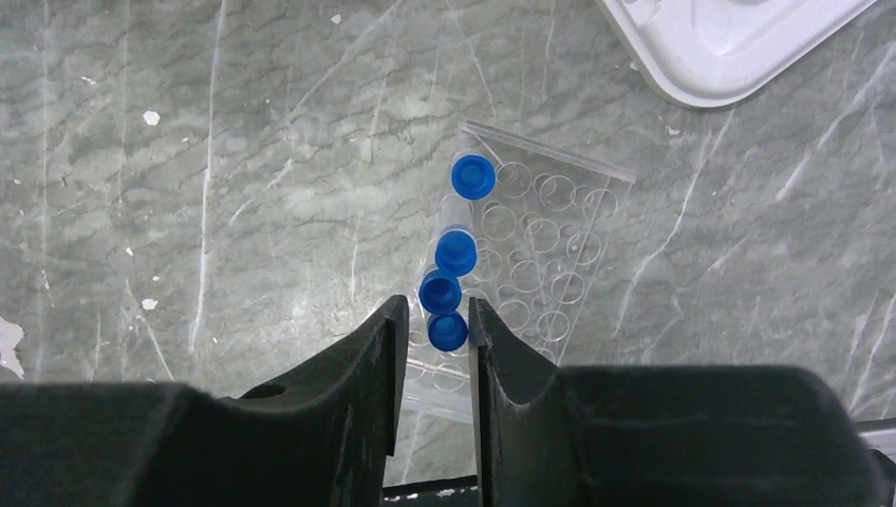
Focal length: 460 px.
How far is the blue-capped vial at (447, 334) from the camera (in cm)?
14.9
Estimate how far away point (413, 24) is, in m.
0.200
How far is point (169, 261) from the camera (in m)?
0.230
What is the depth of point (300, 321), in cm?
24.0
